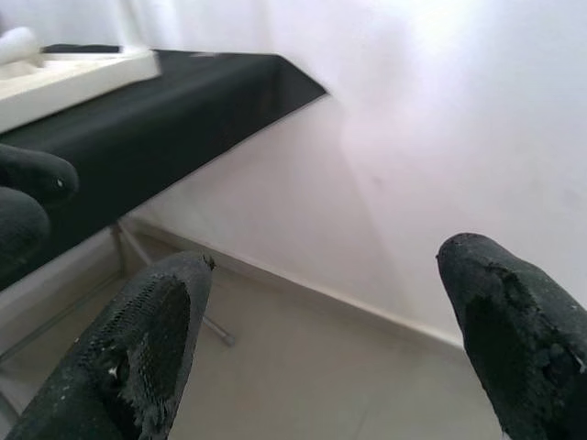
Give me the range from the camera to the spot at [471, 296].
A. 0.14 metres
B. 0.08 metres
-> B. 0.08 metres
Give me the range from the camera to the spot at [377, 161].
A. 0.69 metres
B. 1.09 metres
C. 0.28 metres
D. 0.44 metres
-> A. 0.69 metres
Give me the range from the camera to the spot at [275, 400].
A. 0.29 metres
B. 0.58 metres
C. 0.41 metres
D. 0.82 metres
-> D. 0.82 metres
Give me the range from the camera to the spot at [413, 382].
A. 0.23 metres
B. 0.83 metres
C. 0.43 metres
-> B. 0.83 metres
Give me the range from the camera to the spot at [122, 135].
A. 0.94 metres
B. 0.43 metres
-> B. 0.43 metres
